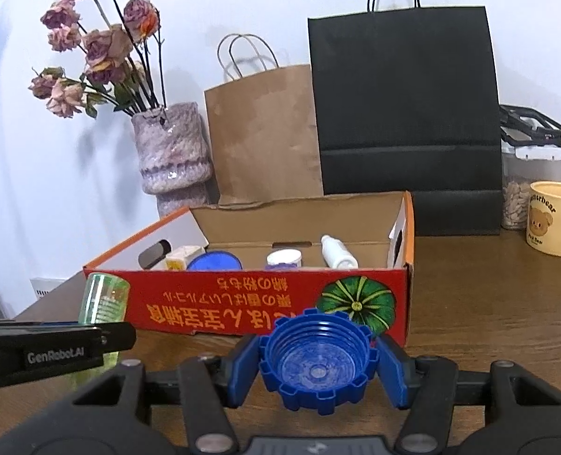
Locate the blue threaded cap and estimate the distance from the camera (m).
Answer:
(316, 366), 0.134 m

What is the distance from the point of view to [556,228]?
1.046 ft

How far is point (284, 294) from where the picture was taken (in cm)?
25.7

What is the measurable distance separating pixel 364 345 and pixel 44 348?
0.134m

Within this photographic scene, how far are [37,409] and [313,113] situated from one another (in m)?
0.522

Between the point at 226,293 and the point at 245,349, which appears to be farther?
the point at 226,293

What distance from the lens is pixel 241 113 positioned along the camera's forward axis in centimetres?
56.4

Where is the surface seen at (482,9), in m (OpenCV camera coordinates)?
(0.252, -0.299, 0.337)

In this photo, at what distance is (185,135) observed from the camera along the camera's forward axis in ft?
1.866

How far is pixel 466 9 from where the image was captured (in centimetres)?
34.6

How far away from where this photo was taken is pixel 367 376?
0.115 meters

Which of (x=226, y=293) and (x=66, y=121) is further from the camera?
(x=66, y=121)

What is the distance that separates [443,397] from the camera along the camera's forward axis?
6.7 cm

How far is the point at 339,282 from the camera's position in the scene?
23.8 centimetres

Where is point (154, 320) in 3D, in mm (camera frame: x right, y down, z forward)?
(-126, 89, 320)

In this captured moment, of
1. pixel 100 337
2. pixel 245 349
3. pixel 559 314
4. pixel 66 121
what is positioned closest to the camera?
pixel 245 349

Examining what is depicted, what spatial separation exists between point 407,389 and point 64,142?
3.285 ft

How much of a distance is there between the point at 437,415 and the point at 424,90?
1.444 ft
